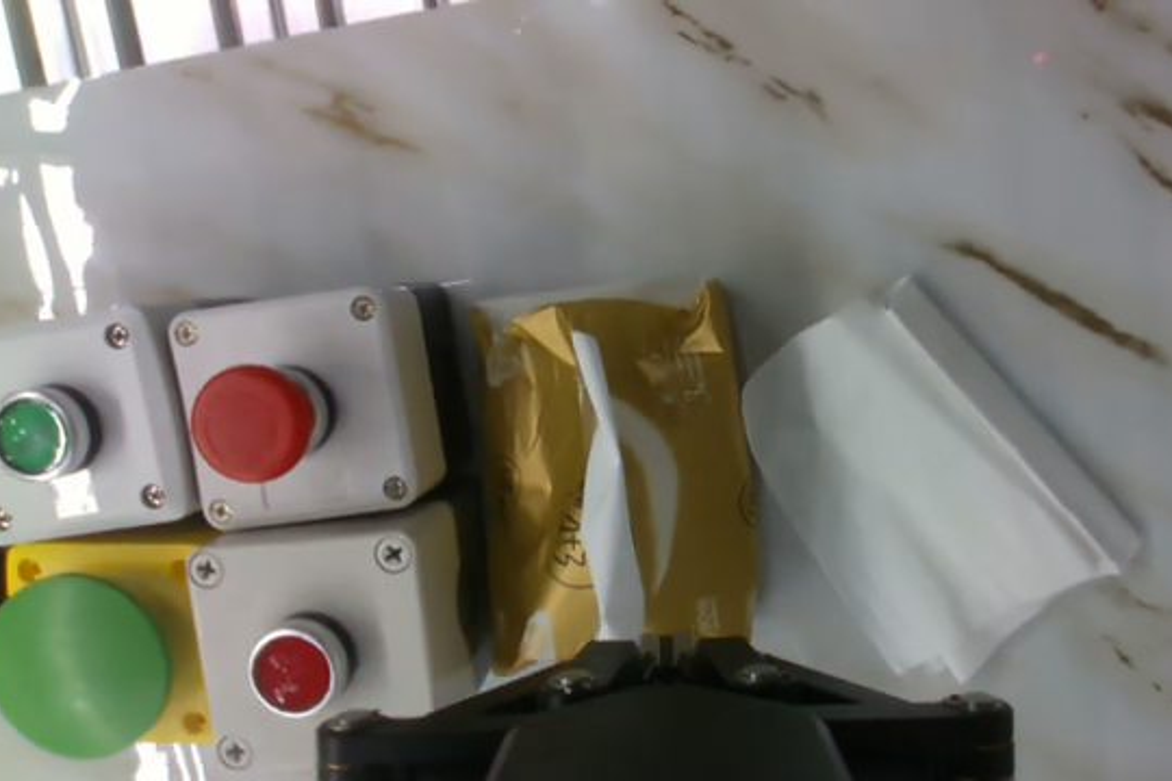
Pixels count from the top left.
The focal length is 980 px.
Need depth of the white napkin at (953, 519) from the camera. Maybe 36.1 cm.
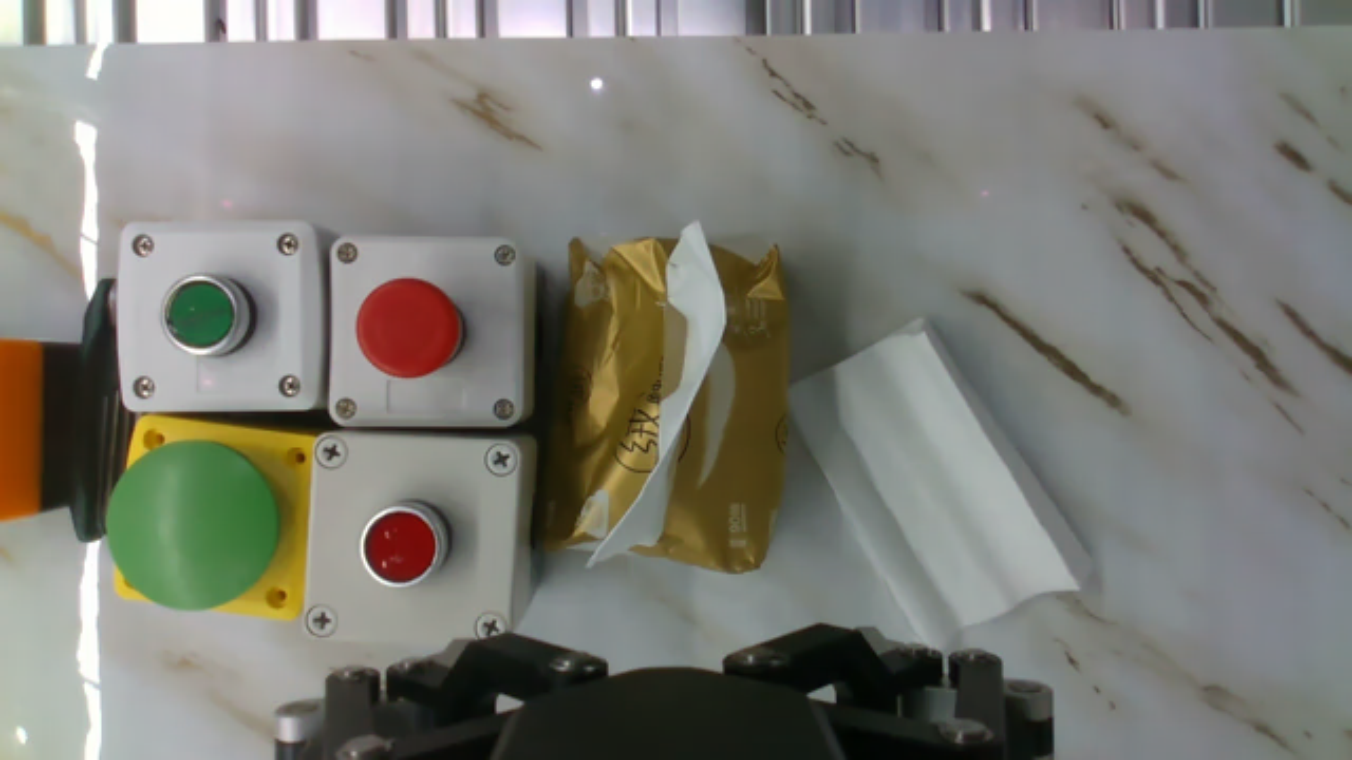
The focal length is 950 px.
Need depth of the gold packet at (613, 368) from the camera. Maybe 38.3 cm.
